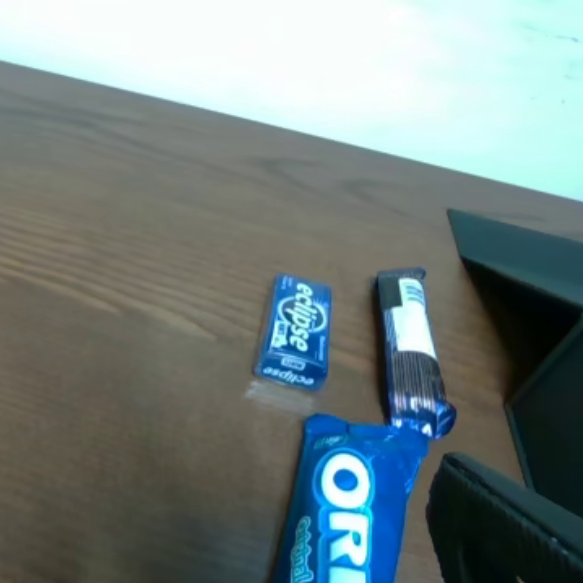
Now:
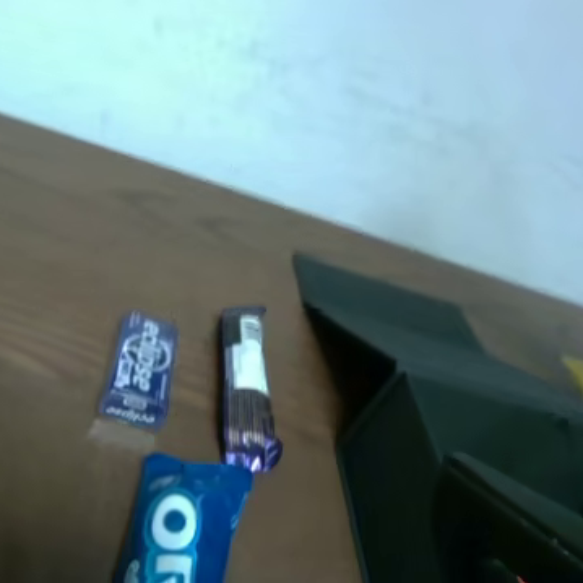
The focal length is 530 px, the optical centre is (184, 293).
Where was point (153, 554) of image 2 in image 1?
[325, 511]
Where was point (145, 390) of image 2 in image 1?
[303, 350]
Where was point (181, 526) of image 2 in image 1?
[352, 486]
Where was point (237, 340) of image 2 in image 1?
[397, 302]
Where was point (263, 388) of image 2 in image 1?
[430, 351]
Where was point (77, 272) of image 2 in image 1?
[223, 238]
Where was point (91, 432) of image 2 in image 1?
[249, 392]
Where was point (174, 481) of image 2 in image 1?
[341, 441]
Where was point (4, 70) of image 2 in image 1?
[140, 50]
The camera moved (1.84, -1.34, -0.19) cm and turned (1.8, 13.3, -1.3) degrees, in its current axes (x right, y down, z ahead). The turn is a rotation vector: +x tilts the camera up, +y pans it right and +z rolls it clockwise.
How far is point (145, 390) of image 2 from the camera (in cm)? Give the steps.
Same point in image 1: (303, 350)
Lens distortion: small
Corrected for the turn = (303, 350) rotated by (-1.8, -13.3, 1.3) degrees = (177, 367)
Disparity in x = 177 - 145 = 32 px
Pixels from centre = 177 - 184 = -7 px
Depth = (focal length × move right - pixels from centre × move ahead) / disparity = (530 × 1.84 - (-7) × (-0.19)) / 32 = (975.2 - 1.33) / 32 = 973.87 / 32 = 30.4 cm
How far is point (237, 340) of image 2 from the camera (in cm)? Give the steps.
Same point in image 1: (397, 302)
Lens distortion: small
Corrected for the turn = (397, 302) rotated by (-1.8, -13.3, 1.3) degrees = (264, 321)
Disparity in x = 264 - 237 = 27 px
Pixels from centre = 264 - 184 = 80 px
Depth = (focal length × move right - pixels from centre × move ahead) / disparity = (530 × 1.84 - 80 × (-0.19)) / 27 = (975.2 - (-15.2)) / 27 = 990.4 / 27 = 36.7 cm
